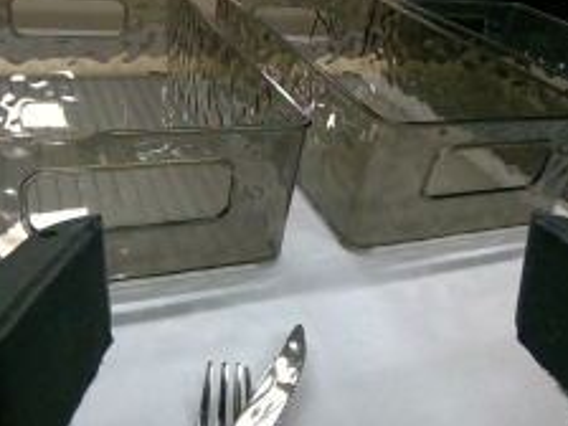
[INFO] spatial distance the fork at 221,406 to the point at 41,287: 13.5cm.
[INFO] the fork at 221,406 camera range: 19.5cm.
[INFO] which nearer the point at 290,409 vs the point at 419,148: The point at 290,409.
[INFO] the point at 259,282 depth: 26.4cm.
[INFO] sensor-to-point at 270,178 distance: 24.5cm.
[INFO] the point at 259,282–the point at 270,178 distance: 5.2cm.
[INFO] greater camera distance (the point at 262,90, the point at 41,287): The point at 262,90.
